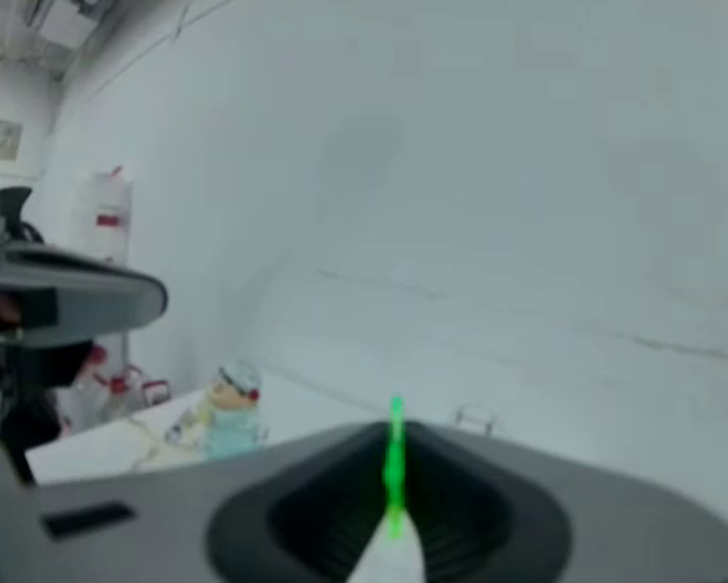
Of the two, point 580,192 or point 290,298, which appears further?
point 290,298

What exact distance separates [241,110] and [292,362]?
0.80m

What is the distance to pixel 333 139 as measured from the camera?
2.275 ft

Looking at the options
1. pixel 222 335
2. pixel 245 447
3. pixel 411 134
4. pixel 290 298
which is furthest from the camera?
pixel 222 335

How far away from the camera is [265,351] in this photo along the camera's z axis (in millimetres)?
851

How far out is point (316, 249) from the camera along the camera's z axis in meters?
0.74

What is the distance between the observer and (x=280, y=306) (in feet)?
2.65

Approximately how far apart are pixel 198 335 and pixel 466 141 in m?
1.04

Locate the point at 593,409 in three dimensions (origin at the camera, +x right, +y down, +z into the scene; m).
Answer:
(0.453, 0.245, 0.471)

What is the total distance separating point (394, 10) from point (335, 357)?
911 millimetres

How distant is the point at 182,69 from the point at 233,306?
42.63 inches

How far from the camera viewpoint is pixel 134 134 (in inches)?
48.19

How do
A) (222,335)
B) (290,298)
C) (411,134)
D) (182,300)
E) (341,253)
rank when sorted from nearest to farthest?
(411,134), (341,253), (290,298), (222,335), (182,300)

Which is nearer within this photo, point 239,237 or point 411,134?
point 411,134

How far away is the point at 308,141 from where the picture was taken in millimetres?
728

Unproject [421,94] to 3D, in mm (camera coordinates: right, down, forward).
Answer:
(123, -443, 580)

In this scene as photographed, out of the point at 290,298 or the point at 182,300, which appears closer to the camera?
the point at 290,298

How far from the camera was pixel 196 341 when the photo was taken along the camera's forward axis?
1020mm

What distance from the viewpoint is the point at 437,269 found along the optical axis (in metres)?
0.60

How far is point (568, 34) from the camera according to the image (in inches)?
16.26

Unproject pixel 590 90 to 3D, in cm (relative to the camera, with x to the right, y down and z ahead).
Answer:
(44.5, -40.3, 41.9)

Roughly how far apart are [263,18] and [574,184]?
3.657 ft

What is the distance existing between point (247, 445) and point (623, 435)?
682 millimetres
